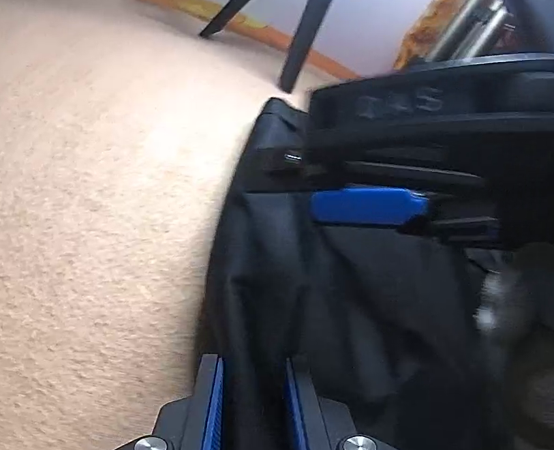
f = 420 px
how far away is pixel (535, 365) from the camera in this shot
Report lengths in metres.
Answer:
0.094 m
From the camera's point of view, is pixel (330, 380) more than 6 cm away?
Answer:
Yes
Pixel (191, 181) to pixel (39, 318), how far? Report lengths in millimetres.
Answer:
102 mm
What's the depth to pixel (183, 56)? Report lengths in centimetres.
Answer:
28.1 cm
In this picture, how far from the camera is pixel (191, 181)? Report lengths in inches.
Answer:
7.9 in
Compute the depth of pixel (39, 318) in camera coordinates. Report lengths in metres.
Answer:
0.122 m
